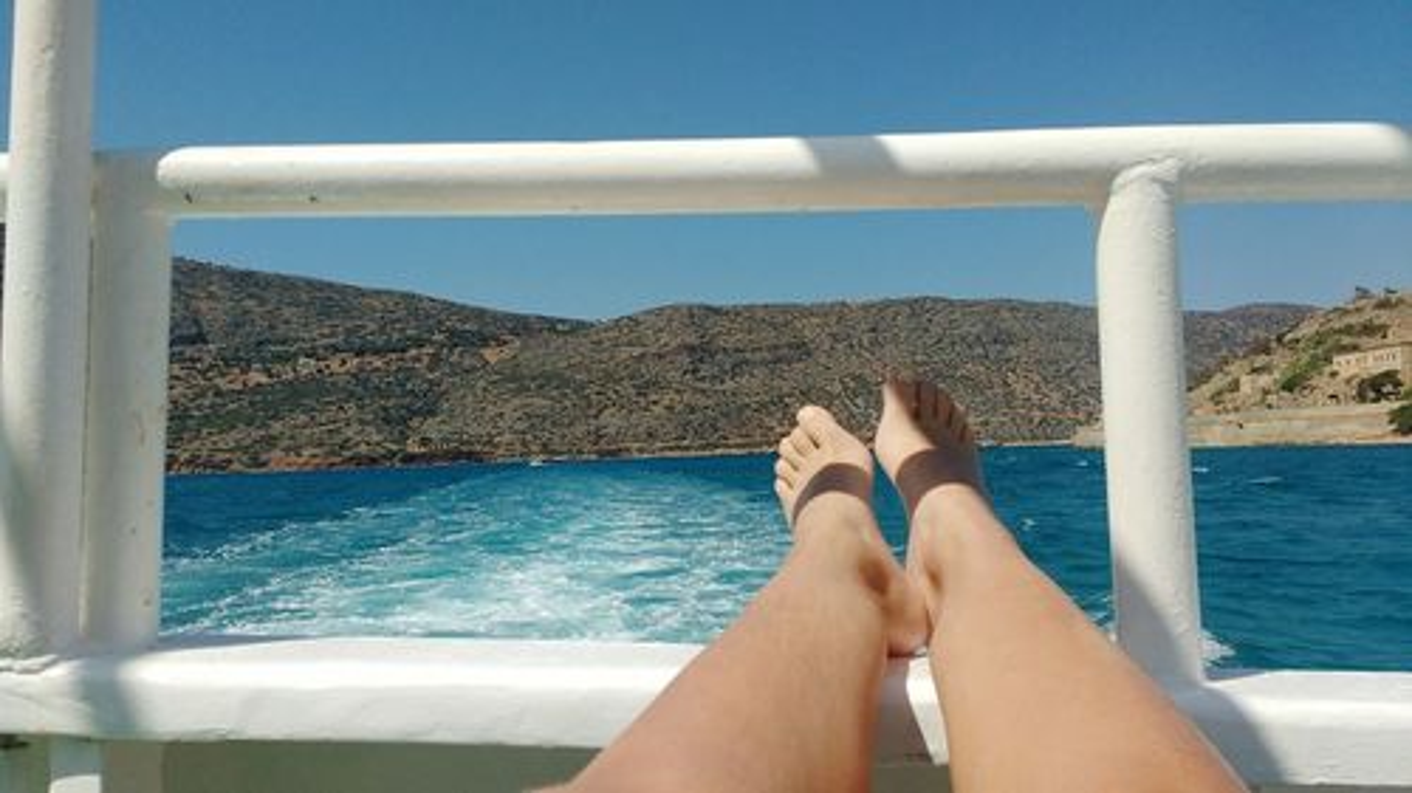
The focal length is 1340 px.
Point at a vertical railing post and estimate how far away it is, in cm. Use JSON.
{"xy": [1150, 421], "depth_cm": 116.5}
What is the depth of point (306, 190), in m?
1.254
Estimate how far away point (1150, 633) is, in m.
1.174
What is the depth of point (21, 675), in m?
1.197
